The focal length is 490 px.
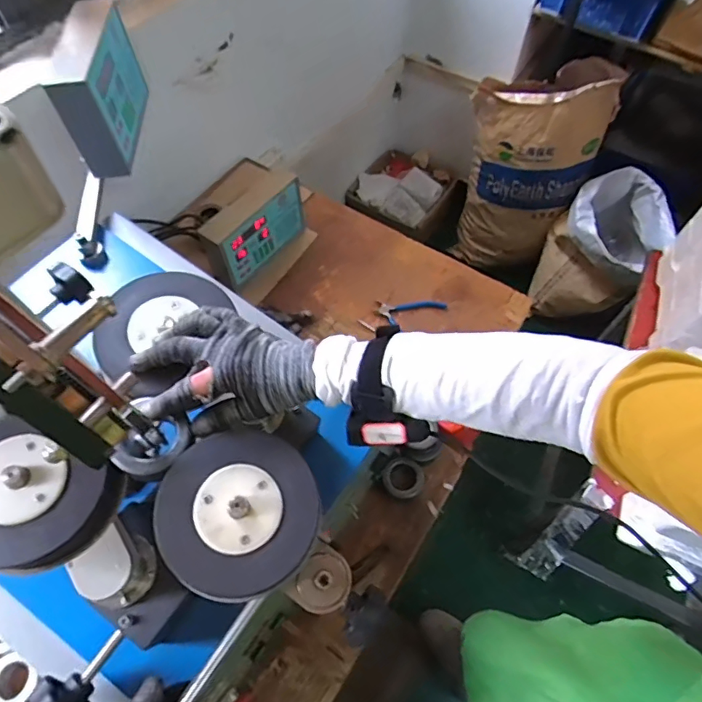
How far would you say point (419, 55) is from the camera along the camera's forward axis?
5.261 ft

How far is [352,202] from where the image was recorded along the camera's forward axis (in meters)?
1.81

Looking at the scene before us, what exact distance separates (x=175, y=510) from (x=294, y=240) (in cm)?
79.2

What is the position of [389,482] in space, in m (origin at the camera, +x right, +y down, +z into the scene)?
(0.062, 0.215, 0.805)

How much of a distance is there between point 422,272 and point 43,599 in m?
0.81

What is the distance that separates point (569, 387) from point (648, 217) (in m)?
1.54

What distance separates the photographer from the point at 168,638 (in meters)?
0.55

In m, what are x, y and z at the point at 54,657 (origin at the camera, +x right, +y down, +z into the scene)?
(-0.320, 0.331, 0.533)

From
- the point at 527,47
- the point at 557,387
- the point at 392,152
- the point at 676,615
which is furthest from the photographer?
the point at 392,152

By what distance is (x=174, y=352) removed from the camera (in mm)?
426

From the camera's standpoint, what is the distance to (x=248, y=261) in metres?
1.00

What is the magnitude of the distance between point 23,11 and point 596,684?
1.17 meters

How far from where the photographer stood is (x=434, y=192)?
1.75 metres

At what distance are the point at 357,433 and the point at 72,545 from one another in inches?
9.91

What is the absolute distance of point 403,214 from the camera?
1.76 metres

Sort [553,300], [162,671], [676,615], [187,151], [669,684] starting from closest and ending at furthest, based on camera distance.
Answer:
[669,684] → [162,671] → [187,151] → [676,615] → [553,300]

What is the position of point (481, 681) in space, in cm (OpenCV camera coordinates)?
(19.6, 49.5, 74.0)

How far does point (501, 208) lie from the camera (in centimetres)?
160.8

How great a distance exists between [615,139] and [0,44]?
6.919 ft

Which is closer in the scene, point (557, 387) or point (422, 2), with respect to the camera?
point (557, 387)

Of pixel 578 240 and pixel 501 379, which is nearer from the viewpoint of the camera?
pixel 501 379

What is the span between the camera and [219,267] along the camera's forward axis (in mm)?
939

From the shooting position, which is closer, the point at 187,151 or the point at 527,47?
the point at 187,151
